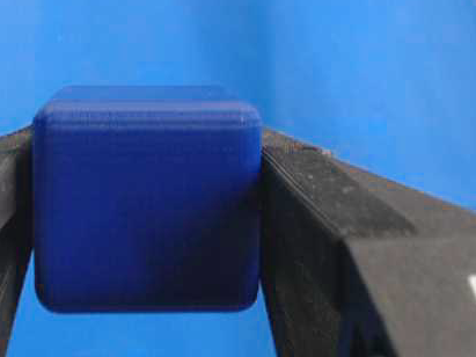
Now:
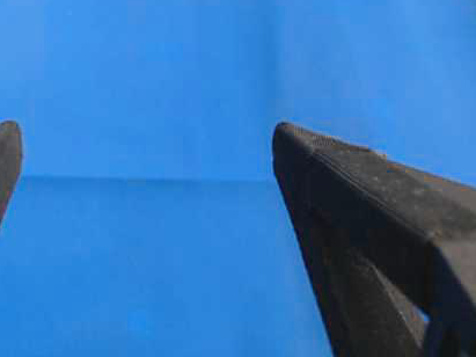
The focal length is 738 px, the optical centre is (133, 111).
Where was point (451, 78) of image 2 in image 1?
[447, 91]
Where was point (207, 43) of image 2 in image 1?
[200, 63]
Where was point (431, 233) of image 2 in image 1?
on the gripper
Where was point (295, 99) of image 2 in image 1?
[289, 117]
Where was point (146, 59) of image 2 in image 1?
[138, 81]
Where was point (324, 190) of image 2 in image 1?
on the gripper
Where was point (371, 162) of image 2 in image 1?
on the gripper
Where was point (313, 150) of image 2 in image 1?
on the gripper
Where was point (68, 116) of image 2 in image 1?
hidden
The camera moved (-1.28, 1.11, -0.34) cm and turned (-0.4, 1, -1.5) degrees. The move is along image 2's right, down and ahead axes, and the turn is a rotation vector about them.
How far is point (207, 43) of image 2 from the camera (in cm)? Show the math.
Match in image 1: (200, 63)
Lens distortion: small
With the camera's turn undone = (200, 63) rotated by (0.4, -1, 1.5) degrees = (188, 59)
Disparity in x = 188 − 207 = -19 px
Pixels from centre = 188 − 133 = 55 px
Depth = (focal length × move right − pixels from centre × move ahead) ÷ disparity = (738 × (-1.28) − 55 × (-0.34)) ÷ (-19) = (-944.64 − (-18.7)) ÷ (-19) = -925.94 ÷ (-19) = 48.7 cm
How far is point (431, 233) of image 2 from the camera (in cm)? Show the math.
Match in image 1: it moves with the camera, so can't triangulate
Depth by eye ≈ 9.5 cm
